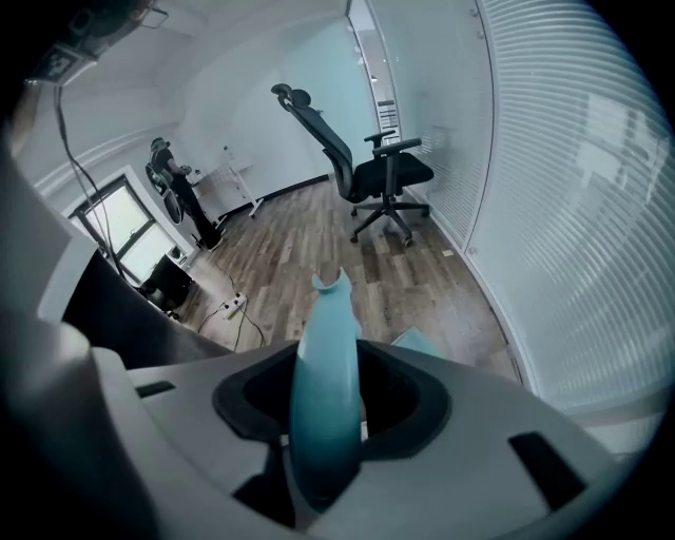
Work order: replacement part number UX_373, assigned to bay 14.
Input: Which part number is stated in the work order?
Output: UX_373
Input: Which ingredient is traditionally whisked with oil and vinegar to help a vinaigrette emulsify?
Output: Mustard.
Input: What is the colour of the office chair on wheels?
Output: The office chair is black.
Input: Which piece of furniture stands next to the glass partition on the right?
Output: A wheeled office chair.
Input: Which one's further back, pixel (429, 236) or the spot at (423, 341)?
Output: The more distant is pixel (429, 236).
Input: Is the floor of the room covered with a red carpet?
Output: No, it has a wood-plank finish.
Input: Pixel (366, 247) nearer to the lens than pixel (252, 205)? Write 1 for yes and 0 for no.
Output: 1
